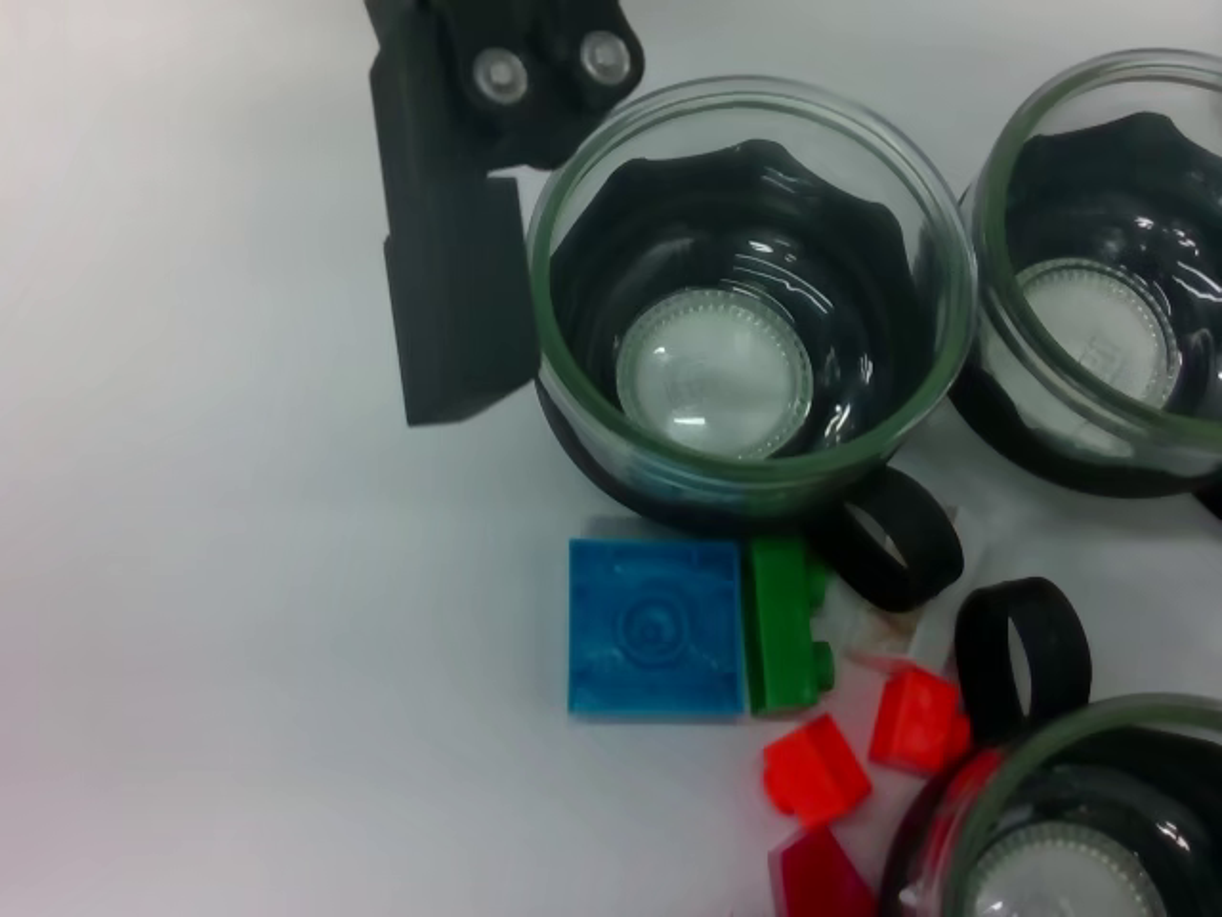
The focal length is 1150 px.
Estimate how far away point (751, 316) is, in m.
0.244
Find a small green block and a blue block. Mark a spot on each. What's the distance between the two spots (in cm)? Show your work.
Small green block: at (791, 669), depth: about 21.0 cm
Blue block: at (655, 606), depth: about 21.5 cm
Gap across the image: about 2.7 cm
Depth gap = 21.5 - 21.0 = 0.5 cm
Straight-line distance = sqrt(gap across the image^2 + depth gap^2) = sqrt(2.7^2 + 0.5^2) = 2.7 cm
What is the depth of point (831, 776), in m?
0.204
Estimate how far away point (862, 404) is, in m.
0.222
